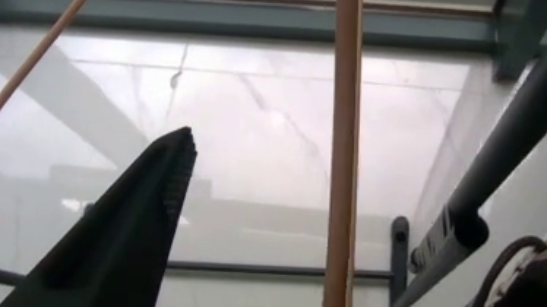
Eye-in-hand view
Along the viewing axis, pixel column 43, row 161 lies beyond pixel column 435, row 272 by 80.9 centimetres.
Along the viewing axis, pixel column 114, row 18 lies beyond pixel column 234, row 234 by 18.4 centimetres.
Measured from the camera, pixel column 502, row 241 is 100.8 centimetres away.
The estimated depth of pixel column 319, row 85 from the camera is 120.3 centimetres.
